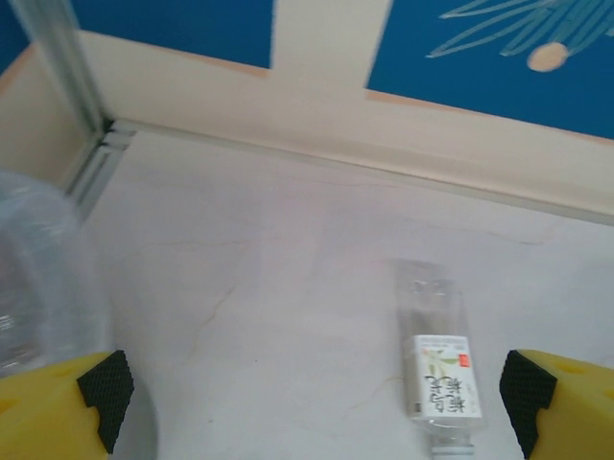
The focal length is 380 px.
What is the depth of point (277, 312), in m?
0.449
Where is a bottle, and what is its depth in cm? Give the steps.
Pixel: (444, 407)
Edge pixels: (404, 366), (470, 355)
Size in the image = √((470 − 404)² + (366 − 355)²) = 67 px
Actual size ≈ 7.1 cm
Distance = focal length × actual size / size in the image = 380 × 7.1 / 67 = 40.3 cm
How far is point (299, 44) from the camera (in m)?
0.450
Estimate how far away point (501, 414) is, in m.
0.419
